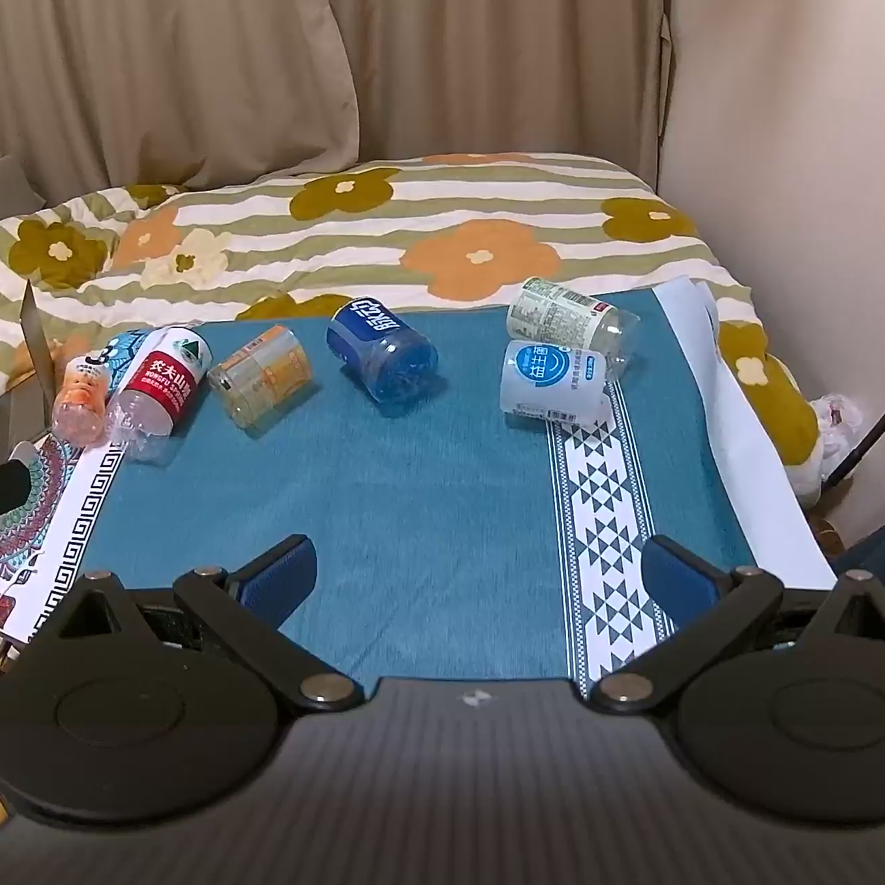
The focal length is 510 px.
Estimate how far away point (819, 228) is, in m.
0.724
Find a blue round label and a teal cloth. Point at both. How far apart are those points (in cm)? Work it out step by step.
Blue round label: at (541, 364), depth ≈ 36.8 cm
Teal cloth: at (427, 512), depth ≈ 35.5 cm
Offset in the image plane ≈ 13.4 cm
Depth offset = 36.8 - 35.5 = 1.3 cm
Straight-line distance = sqrt(offset in the image plane^2 + depth offset^2) = sqrt(13.4^2 + 1.3^2) = 13.5 cm
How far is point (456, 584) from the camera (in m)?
0.317
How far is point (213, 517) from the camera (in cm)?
35.3
